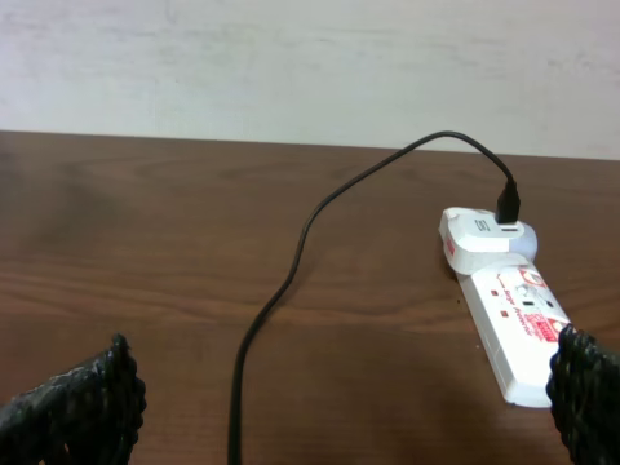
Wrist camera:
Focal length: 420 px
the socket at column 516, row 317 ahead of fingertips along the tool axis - 17.1 centimetres.
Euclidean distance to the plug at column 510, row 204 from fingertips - 28.0 centimetres.
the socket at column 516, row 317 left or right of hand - Right.
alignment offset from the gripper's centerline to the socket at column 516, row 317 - Right 12.5 centimetres; down 10.6 centimetres.
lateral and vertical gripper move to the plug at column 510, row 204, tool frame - Right 13.6 centimetres; down 4.8 centimetres.
